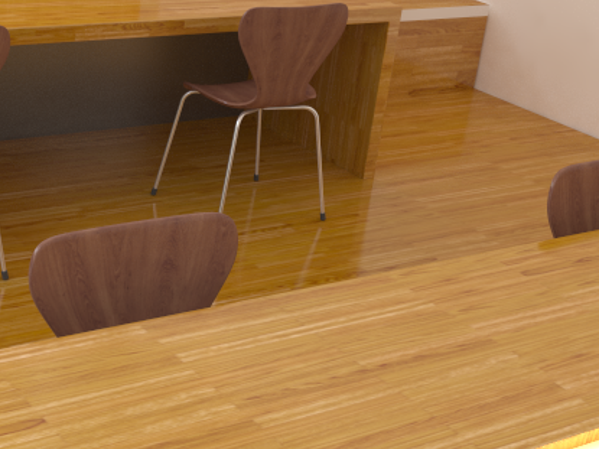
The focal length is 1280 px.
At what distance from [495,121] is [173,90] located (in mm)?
1399

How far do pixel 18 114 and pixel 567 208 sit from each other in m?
2.32

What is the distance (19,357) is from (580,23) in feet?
13.0

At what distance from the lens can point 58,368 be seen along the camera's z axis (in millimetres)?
1757

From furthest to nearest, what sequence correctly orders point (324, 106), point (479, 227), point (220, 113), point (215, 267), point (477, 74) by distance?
point (477, 74) → point (220, 113) → point (324, 106) → point (479, 227) → point (215, 267)

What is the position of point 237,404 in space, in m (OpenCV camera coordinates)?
(-0.08, 0.25, 1.74)

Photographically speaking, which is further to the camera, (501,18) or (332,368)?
(501,18)

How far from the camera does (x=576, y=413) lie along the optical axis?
1.85 meters

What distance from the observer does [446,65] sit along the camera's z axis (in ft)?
18.5

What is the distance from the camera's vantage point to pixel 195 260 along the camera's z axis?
213cm

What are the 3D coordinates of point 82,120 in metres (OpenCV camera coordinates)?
(-0.77, -0.37, 4.54)

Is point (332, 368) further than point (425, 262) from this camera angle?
No

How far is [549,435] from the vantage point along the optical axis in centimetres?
178

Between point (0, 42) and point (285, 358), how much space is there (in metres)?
1.55

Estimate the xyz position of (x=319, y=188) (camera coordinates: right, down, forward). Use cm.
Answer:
(6, -11, 402)

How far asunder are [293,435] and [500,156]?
3354mm

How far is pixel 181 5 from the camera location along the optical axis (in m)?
3.91

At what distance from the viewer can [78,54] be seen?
4.42 meters

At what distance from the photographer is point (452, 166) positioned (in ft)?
15.5

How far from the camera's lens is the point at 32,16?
3.56 metres

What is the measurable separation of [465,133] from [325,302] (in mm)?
3146

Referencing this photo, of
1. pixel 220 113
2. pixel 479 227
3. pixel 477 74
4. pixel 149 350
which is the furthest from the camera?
pixel 477 74

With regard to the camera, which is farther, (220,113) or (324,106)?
(220,113)
